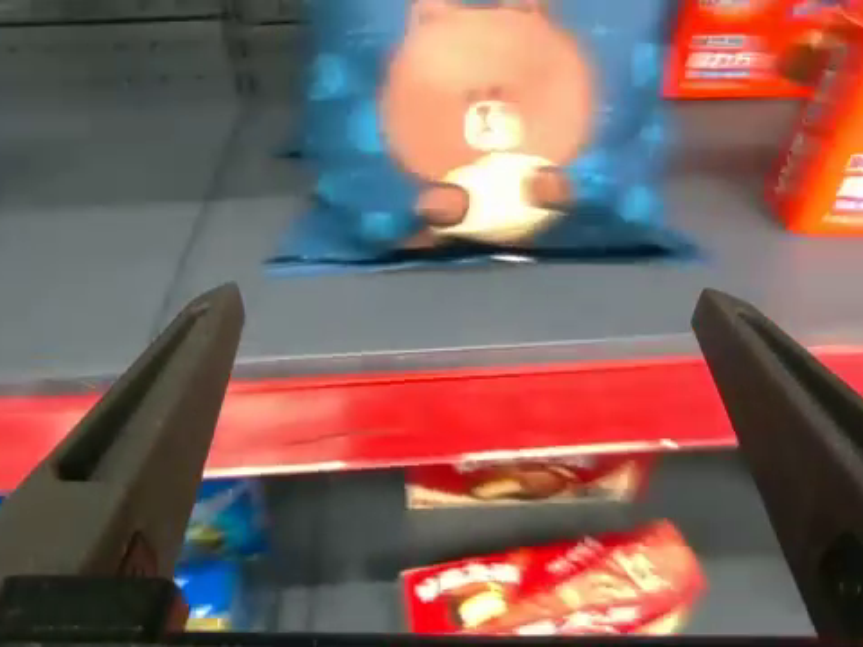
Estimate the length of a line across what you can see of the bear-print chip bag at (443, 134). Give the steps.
True size ≈ 15.9 cm
Edges: (304, 134), (666, 134)
Size in pixels = 666 − 304 = 362 px
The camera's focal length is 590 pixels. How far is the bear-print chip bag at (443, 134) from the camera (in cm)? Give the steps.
Depth = focal length × true size / size in pixels = 590 × 15.9 / 362 = 25.9 cm
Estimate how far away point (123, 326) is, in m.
0.260
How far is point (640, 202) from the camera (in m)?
0.263
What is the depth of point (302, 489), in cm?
68.5
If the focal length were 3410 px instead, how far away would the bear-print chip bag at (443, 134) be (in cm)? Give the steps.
Depth = focal length × true size / size in pixels = 3410 × 15.9 / 362 = 149.8 cm
